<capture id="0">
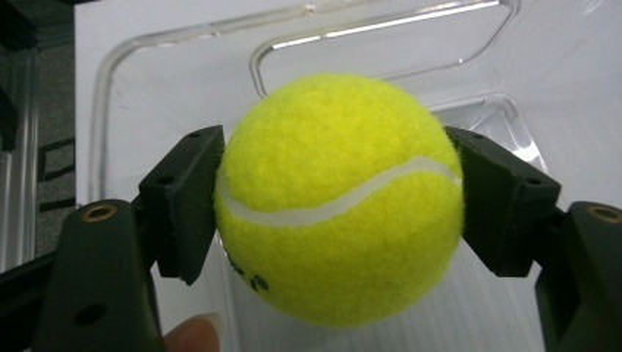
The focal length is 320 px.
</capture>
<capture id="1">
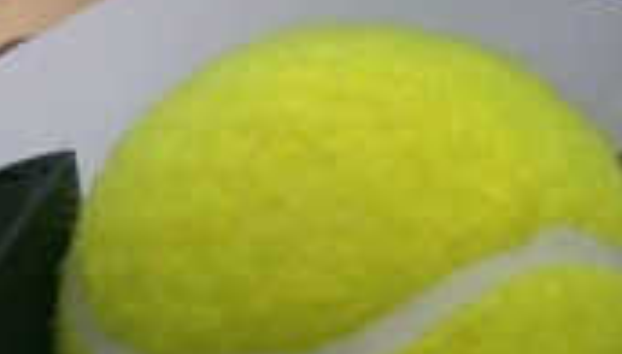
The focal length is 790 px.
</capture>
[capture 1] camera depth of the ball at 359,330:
7 centimetres
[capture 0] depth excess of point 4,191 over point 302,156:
75 centimetres
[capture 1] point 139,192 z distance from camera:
8 centimetres
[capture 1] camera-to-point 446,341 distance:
7 centimetres
